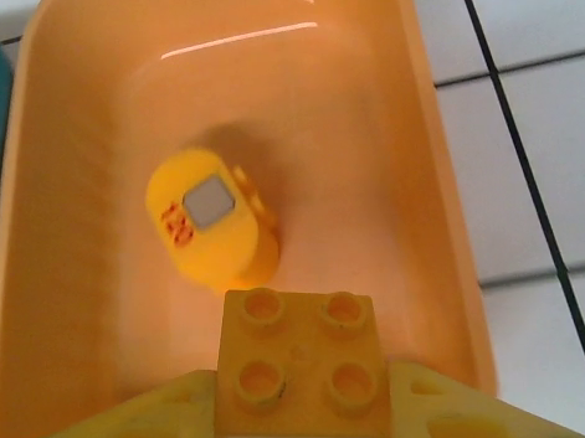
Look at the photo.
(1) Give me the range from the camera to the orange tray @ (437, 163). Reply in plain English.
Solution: The orange tray @ (437, 163) sits about 6.2 inches away.
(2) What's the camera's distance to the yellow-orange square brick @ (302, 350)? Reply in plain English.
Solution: About 3.5 inches.
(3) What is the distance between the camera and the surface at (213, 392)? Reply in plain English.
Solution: 3.1 inches from the camera.
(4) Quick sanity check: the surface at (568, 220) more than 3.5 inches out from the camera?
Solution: yes
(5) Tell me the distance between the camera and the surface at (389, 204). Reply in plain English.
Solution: Roughly 8.7 inches.
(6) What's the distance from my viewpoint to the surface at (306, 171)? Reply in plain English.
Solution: Somewhere near 9.3 inches.
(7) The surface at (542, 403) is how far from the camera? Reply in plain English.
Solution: I'd estimate 7.4 inches.
